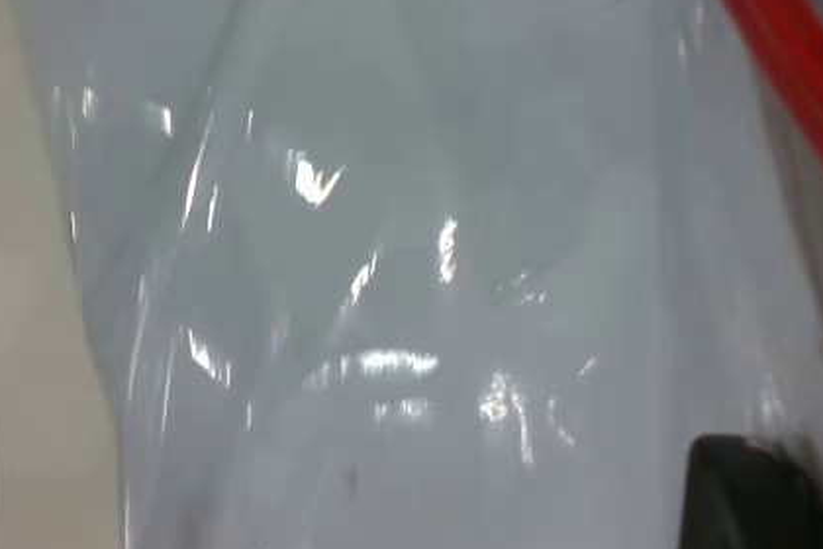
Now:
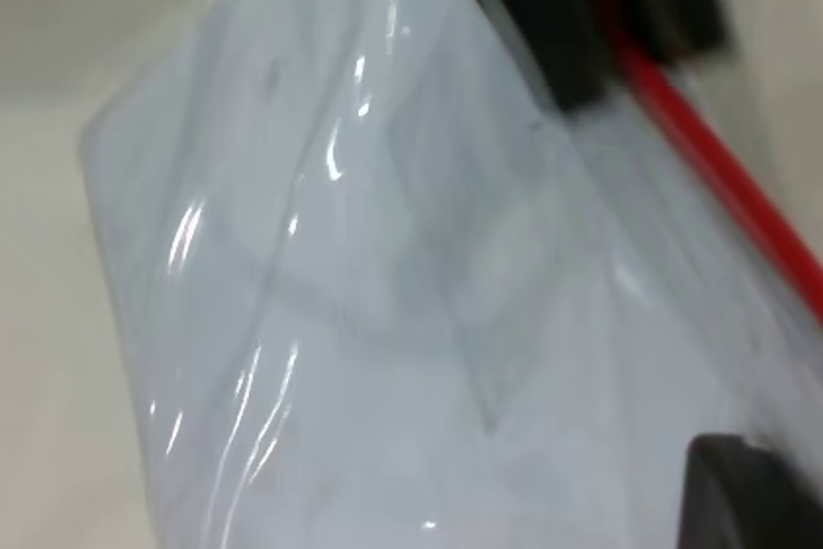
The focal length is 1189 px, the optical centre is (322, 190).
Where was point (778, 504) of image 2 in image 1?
on the gripper
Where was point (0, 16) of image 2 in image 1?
out of view
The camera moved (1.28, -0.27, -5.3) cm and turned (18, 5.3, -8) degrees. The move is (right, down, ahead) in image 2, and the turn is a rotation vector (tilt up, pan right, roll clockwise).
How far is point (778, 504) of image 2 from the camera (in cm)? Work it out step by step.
In image 1: it moves with the camera, so can't triangulate
Depth ≈ 10.6 cm
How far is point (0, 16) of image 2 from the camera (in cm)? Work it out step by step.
In image 1: out of view, so can't triangulate
Depth ≈ 46.0 cm
